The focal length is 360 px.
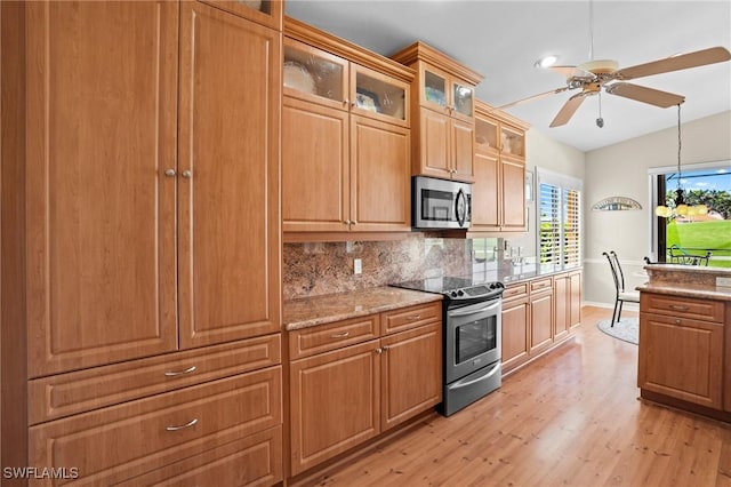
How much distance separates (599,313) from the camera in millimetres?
6160

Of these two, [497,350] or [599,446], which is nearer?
[599,446]

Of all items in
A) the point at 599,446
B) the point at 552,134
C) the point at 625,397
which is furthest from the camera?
the point at 552,134

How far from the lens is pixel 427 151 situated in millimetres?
2830

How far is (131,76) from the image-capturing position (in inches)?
55.2

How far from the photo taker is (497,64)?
3.27 metres

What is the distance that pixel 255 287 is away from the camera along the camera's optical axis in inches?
68.2

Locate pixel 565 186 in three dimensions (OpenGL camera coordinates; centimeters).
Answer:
(340, 96, -616)

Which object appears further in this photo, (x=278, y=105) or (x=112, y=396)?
(x=278, y=105)

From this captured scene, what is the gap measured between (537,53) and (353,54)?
69.3 inches

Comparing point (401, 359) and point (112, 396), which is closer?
point (112, 396)

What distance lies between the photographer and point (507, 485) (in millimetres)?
1999

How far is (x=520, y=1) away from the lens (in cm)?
243

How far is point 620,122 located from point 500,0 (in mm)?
4199

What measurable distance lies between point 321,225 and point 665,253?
6.55 m

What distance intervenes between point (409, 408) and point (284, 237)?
1.42 meters

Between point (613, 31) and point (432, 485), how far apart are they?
362cm

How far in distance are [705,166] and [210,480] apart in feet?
24.5

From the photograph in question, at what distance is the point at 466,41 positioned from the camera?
286 centimetres

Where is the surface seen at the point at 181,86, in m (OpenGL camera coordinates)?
(-0.77, 0.65, -1.51)

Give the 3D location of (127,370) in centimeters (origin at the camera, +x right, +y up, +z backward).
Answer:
(-93, -50, -142)

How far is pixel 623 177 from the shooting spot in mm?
6398

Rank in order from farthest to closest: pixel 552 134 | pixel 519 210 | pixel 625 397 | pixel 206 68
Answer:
pixel 552 134 > pixel 519 210 > pixel 625 397 > pixel 206 68
